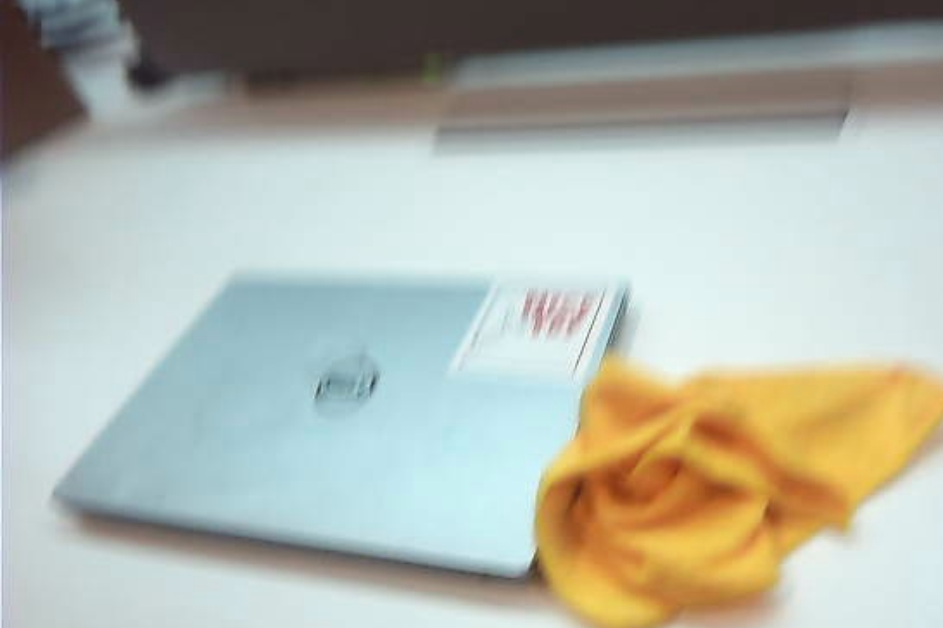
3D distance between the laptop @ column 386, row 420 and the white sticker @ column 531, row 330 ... 11 cm.
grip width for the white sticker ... 9 cm.
